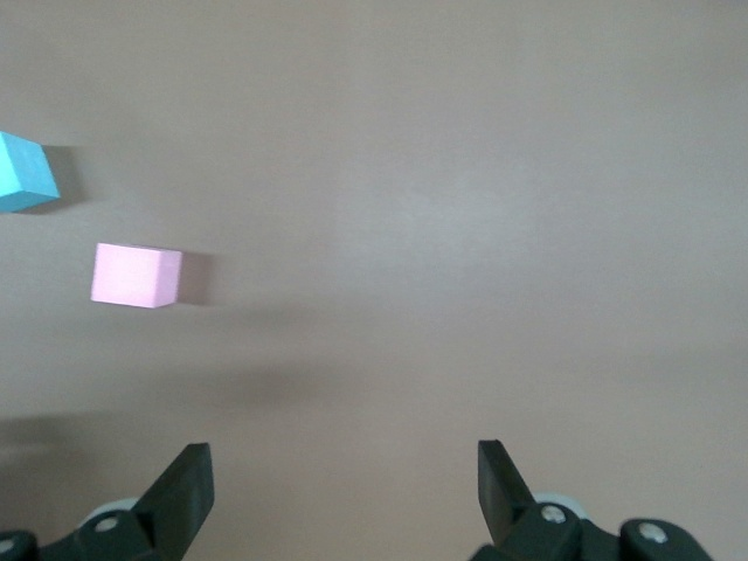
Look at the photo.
Give the horizontal offset in the image from the fingertips to the purple block. (in meters)
Answer: 0.227 to the left
Is the purple block beyond where the jaws end up after a 0.22m advance along their pointing direction? Yes or no?
Answer: yes
